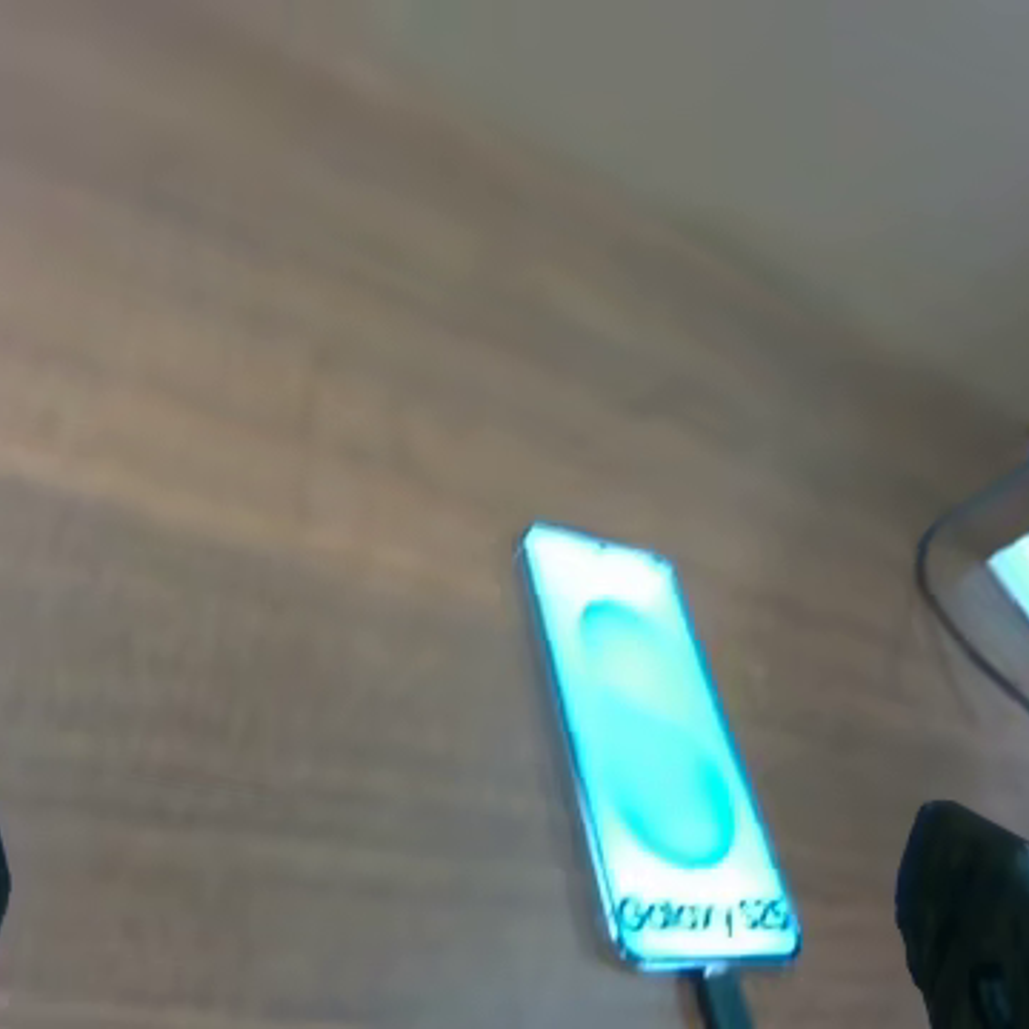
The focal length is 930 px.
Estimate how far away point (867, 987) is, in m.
0.288
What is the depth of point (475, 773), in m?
0.258
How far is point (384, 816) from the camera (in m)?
0.235
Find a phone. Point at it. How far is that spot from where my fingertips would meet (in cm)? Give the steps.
Where the fingertips would meet: pixel (457, 845), depth ≈ 9.5 cm
Phone: pixel (698, 904), depth ≈ 26.1 cm
Ahead = object depth - fingertip depth = 26.1 - 9.5 = 16.6 cm
Right of the fingertips ≈ 6.7 cm
Down from the fingertips ≈ 7.6 cm
Straight-line distance = sqrt(ahead^2 + right^2 + down^2) = sqrt(16.6^2 + 6.7^2 + 7.6^2) = 19.4 cm
